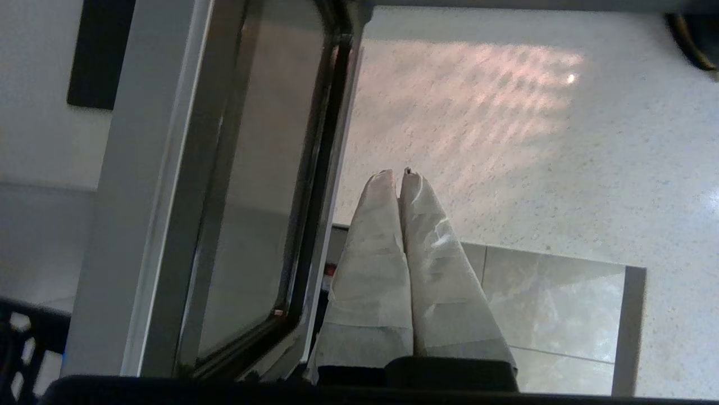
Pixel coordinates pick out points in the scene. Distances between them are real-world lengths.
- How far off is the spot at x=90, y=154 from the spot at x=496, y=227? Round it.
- 0.50 m
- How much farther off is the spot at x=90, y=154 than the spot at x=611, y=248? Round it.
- 0.08 m
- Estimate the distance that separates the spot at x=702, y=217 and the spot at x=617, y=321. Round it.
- 0.14 m
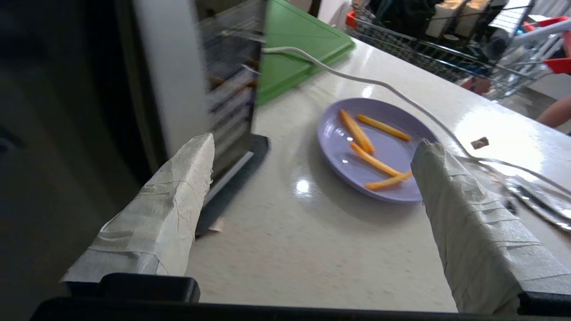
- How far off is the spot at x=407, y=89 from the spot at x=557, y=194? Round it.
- 0.30 m
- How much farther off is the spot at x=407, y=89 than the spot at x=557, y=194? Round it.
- 0.13 m
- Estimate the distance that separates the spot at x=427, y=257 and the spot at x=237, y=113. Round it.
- 0.28 m
